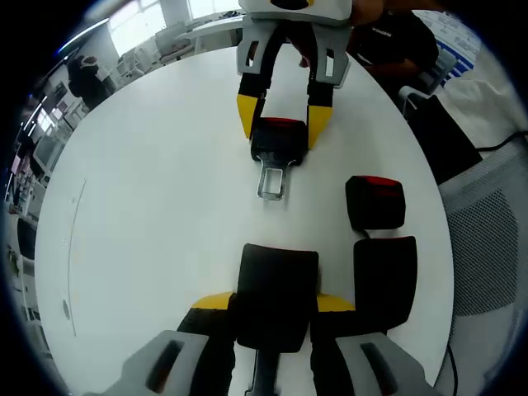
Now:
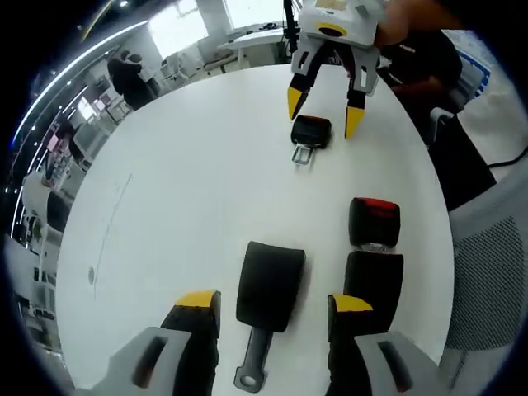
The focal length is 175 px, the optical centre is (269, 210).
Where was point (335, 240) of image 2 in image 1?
[333, 229]
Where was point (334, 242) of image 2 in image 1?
[332, 231]
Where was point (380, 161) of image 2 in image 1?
[364, 134]
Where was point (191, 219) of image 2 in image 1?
[152, 227]
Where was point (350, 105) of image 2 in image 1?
moved
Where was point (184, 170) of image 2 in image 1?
[138, 168]
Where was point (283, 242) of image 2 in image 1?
[271, 241]
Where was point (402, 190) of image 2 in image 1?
[392, 164]
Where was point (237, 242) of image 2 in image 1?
[212, 250]
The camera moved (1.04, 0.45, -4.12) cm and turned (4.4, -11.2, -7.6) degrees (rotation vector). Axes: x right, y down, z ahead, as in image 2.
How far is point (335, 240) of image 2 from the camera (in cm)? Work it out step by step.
Match in image 1: (333, 229)
Lens distortion: small
Corrected for the turn = (333, 229) rotated by (-4.4, 11.2, 7.6) degrees = (372, 257)
Parallax in x = 372 − 335 = 37 px
Pixels from centre = 372 − 269 = 103 px
Depth = (focal length × move right − pixels from centre × move ahead) ÷ parallax = (175 × 1.04 − 103 × (-4.12)) ÷ 37 = (182 − (-424.36)) ÷ 37 = 606.36 ÷ 37 = 16.4 cm
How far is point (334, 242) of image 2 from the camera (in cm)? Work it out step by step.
Match in image 1: (332, 231)
Lens distortion: small
Corrected for the turn = (332, 231) rotated by (-4.4, 11.2, 7.6) degrees = (371, 259)
Parallax in x = 371 − 334 = 37 px
Pixels from centre = 371 − 269 = 102 px
Depth = (focal length × move right − pixels from centre × move ahead) ÷ parallax = (175 × 1.04 − 102 × (-4.12)) ÷ 37 = (182 − (-420.24)) ÷ 37 = 602.24 ÷ 37 = 16.3 cm
